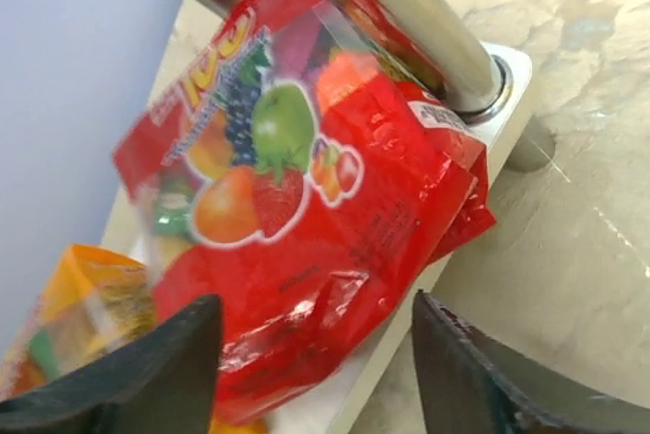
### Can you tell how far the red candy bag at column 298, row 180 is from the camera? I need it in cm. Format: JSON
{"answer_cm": 19.1}

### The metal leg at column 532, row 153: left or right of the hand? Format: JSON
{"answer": "right"}

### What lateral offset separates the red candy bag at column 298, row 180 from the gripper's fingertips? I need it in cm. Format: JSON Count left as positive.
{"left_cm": 0.6}

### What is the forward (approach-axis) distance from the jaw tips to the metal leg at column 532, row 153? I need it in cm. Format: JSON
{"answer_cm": 11.2}

